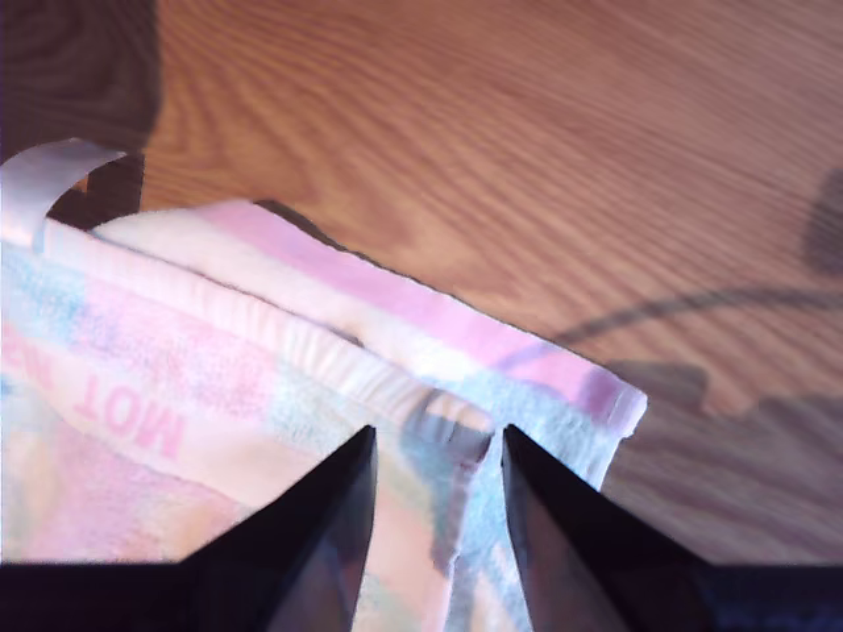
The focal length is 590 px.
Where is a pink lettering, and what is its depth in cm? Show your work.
Location: (124, 398)
Edge pixels: (116, 432), (127, 387)
Size in the image = sqrt((127 - 116)**2 + (432 - 387)**2) = 46 px
True size ~ 1.5 cm
Depth = focal length * true size / size in the image = 590 * 1.5 / 46 = 19.2 cm
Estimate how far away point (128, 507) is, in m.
0.197
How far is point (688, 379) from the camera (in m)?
0.145
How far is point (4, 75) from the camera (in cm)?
24.5
